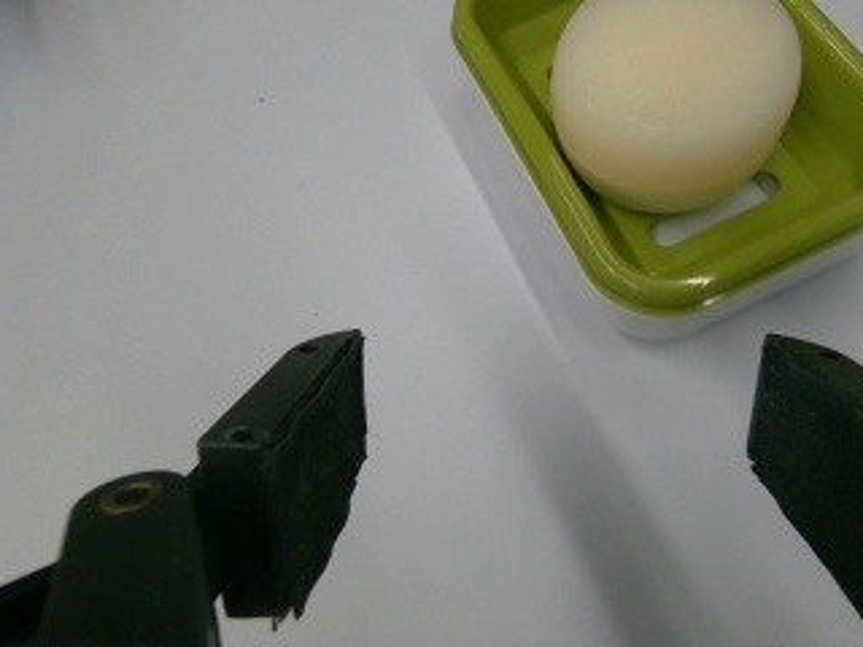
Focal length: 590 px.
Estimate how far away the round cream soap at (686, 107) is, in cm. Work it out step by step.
Real size ≈ 6.1 cm
Endpoints: (551, 107), (791, 107)
Apparent size = 791 − 551 = 240 px
Distance = focal length × real size / apparent size = 590 × 6.1 / 240 = 15.0 cm
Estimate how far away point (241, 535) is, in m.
0.062
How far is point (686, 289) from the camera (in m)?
0.139
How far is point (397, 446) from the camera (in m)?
0.173
